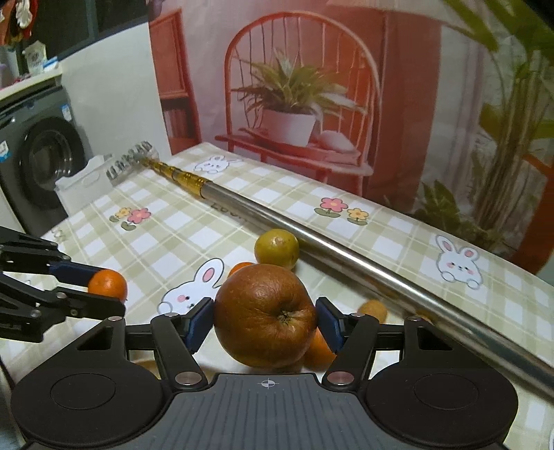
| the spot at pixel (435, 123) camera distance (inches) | 15.6 |
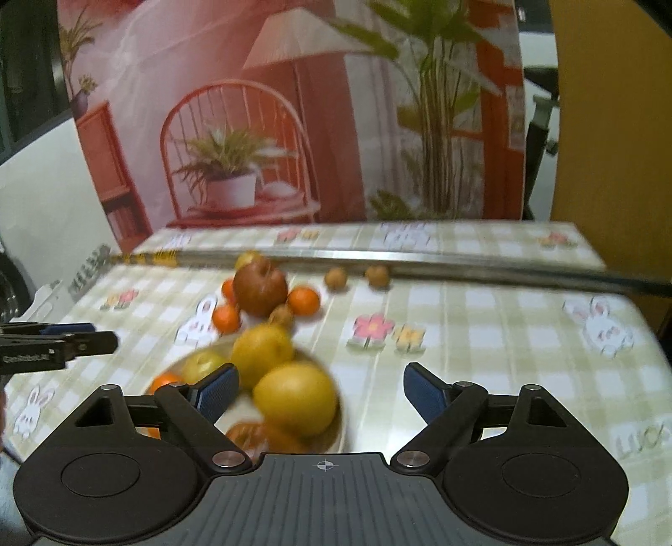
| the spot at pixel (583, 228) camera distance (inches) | 16.9 |
